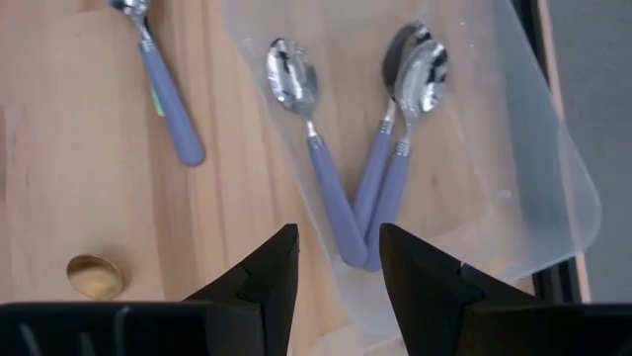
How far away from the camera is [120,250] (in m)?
0.236

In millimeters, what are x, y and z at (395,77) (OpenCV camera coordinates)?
(58, -72, 224)

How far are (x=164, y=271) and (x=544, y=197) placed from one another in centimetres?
28.9

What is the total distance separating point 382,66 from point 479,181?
112 millimetres

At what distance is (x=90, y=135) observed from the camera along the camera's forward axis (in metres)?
0.239

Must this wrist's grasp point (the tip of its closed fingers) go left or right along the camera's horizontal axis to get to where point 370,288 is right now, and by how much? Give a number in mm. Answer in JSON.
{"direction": "right", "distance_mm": 32}

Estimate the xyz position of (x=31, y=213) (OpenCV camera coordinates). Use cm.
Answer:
(-21.2, 2.5, 23.7)

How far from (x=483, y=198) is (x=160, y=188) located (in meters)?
0.243

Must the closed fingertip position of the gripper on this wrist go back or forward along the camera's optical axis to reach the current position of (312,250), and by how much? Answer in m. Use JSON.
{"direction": "forward", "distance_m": 0.128}

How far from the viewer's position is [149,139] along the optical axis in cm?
24.0

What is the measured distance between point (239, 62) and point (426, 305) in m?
0.222

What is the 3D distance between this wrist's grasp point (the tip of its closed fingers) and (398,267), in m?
0.025

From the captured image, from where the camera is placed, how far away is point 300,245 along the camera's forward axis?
0.780 feet

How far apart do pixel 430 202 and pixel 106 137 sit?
0.819 ft

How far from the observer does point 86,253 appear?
23.6 centimetres

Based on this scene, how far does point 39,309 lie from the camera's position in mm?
33

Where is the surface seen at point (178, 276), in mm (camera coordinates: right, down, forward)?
(-101, 72, 236)

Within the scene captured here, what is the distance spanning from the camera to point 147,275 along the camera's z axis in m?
0.236

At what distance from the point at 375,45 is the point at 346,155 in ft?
0.288

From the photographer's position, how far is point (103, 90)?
0.241m

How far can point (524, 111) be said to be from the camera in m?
0.237

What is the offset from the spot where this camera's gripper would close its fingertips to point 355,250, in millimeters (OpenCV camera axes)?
(19, 31, 115)
